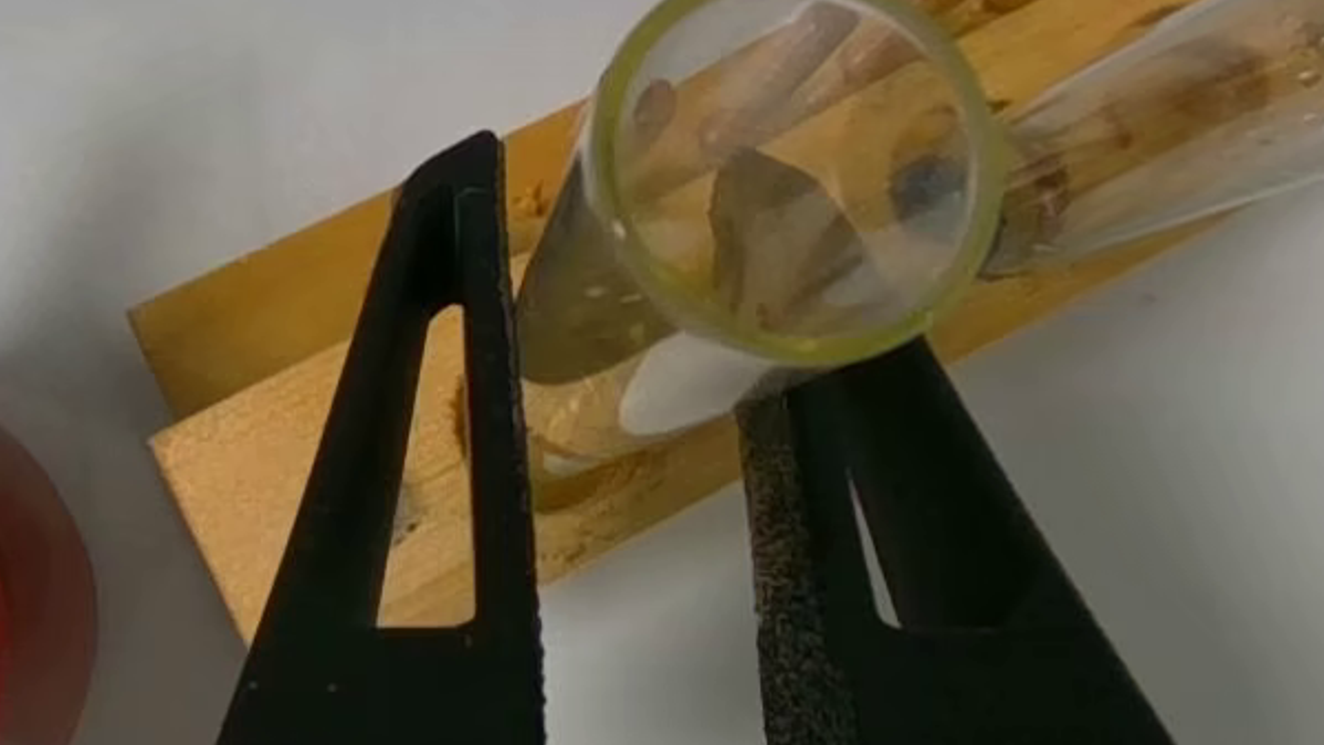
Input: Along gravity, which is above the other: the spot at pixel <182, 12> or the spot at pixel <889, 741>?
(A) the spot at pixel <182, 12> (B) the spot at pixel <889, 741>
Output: B
